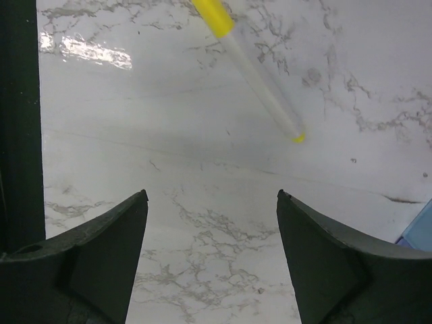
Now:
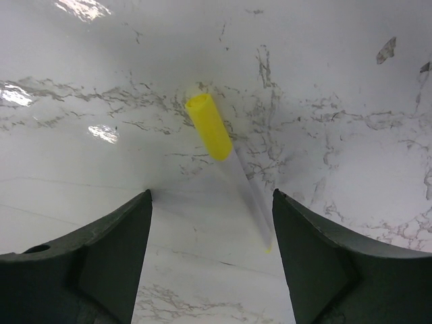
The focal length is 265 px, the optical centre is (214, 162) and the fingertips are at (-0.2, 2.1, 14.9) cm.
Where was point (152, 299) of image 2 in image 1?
[211, 230]
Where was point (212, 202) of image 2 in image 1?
[235, 96]
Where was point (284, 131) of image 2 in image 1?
[277, 0]
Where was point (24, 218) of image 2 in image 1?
[89, 145]
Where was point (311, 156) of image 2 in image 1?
[311, 22]
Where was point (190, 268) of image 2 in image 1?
[236, 183]
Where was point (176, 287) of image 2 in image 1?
[229, 211]
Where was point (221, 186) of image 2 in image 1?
[238, 76]
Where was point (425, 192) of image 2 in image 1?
out of view
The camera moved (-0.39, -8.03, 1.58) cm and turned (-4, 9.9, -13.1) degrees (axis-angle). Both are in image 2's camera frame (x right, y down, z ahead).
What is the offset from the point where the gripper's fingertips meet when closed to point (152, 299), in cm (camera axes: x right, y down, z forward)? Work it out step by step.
In image 1: (211, 230)
Lens distortion: small
Corrected for the turn = (211, 230) rotated by (4, -9.9, 13.1) degrees = (152, 204)
Shift in y = 204 - 299 = -95 px
Pixels from centre = 204 - 162 = 42 px
Depth = (focal length * move down - pixels from centre * move ahead) / shift = (265 * (-8.03) - 42 * 1.58) / (-95) = (-2127.95 - 66.36) / (-95) = -2194.31 / (-95) = 23.1 cm
Right of the camera = (x - centre x) * depth / focal length = (152 - 214) * 23.1 / 265 = -5.4 cm
Down from the camera = (y - centre y) * depth / focal length = (299 - 162) * 23.1 / 265 = 11.9 cm
Offset = (right, down, depth) - fingertips = (-5.4, 11.9, 23.1) - (-0.2, 2.1, 14.9) = (-5.2, 9.8, 8.2) cm
Between the fingers? no
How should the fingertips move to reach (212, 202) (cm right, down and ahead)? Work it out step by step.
In image 1: (235, 96)
Lens distortion: small
Corrected for the turn = (235, 96) rotated by (4, -9.9, 13.1) degrees = (206, 78)
Shift in y = 78 - 202 = -124 px
Pixels from centre = 78 - 162 = -84 px
Depth = (focal length * move down - pixels from centre * move ahead) / shift = (265 * (-8.03) - (-84) * 1.58) / (-124) = (-2127.95 - (-132.72)) / (-124) = -1995.23 / (-124) = 16.1 cm
Right of the camera = (x - centre x) * depth / focal length = (212 - 214) * 16.1 / 265 = -0.1 cm
Down from the camera = (y - centre y) * depth / focal length = (202 - 162) * 16.1 / 265 = 2.4 cm
Offset = (right, down, depth) - fingertips = (-0.1, 2.4, 16.1) - (-0.2, 2.1, 14.9) = (0.1, 0.3, 1.2) cm
Between the fingers? maybe
